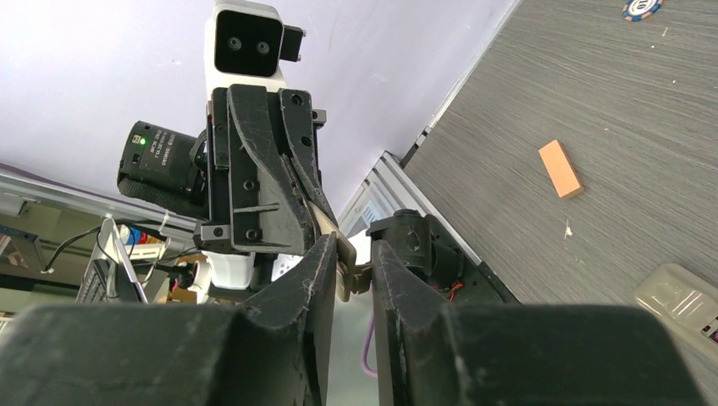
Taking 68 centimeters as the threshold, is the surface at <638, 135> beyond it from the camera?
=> no
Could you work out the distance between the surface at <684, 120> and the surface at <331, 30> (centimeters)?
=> 48
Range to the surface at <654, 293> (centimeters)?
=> 32
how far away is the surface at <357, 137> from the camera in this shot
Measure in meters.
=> 0.72
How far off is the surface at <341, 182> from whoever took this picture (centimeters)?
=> 77
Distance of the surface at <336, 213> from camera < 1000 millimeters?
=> yes
